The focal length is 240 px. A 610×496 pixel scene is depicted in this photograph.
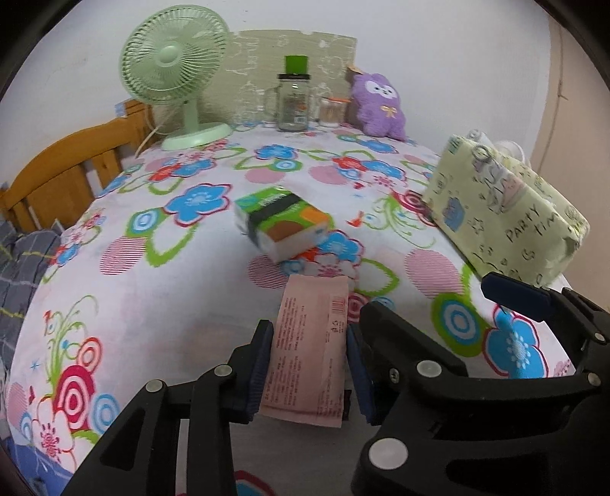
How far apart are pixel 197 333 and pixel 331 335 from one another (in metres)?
0.082

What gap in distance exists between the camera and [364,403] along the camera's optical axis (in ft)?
0.236

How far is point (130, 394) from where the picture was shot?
0.094 metres

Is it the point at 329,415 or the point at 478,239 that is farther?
the point at 478,239

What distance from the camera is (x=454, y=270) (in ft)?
0.597

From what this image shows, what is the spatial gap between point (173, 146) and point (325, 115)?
1.223ft

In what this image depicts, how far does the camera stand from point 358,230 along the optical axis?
0.211 m

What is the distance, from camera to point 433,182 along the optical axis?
0.697 feet

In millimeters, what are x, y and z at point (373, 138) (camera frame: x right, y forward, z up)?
(153, 473, 298)

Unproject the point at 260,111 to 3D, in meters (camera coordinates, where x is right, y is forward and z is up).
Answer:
(-0.127, 0.527, 0.418)

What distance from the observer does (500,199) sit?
0.135m

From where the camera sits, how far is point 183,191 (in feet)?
0.836

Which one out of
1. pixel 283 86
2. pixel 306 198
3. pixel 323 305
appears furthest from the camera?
pixel 283 86

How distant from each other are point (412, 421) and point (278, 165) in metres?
0.333

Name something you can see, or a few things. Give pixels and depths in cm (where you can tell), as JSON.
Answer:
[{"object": "green lid", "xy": [296, 64], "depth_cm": 35.8}, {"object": "green fan", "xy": [175, 76]}, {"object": "small jar", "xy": [329, 111], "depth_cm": 49.2}, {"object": "purple plush toy", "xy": [377, 102], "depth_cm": 45.4}, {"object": "floral tablecloth", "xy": [152, 289], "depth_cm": 15.1}, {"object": "pink tissue pack", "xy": [311, 343], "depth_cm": 11.5}]

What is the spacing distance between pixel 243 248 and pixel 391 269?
0.120m

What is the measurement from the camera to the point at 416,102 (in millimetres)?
556
